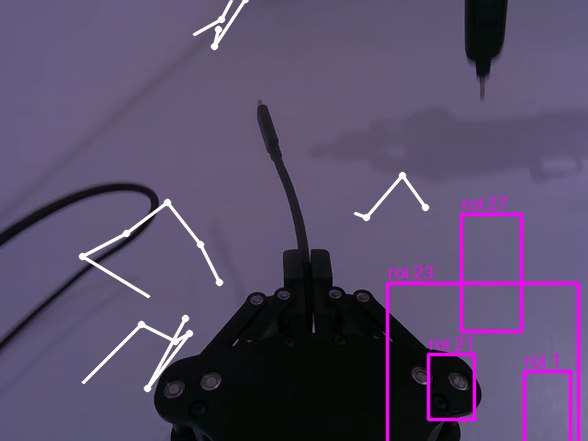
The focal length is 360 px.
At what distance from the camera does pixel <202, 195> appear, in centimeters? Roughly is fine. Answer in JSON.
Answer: {"estimate_cm": 32}
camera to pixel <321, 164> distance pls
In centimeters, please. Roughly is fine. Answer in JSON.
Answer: {"estimate_cm": 31}
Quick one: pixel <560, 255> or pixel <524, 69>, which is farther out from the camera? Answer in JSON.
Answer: {"estimate": "pixel <524, 69>"}
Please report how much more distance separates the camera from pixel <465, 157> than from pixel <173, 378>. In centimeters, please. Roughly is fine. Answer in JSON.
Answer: {"estimate_cm": 19}
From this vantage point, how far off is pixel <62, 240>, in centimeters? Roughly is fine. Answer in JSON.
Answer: {"estimate_cm": 31}
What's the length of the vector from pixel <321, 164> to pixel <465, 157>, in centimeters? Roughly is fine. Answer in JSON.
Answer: {"estimate_cm": 12}
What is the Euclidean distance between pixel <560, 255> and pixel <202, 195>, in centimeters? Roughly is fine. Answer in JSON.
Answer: {"estimate_cm": 27}
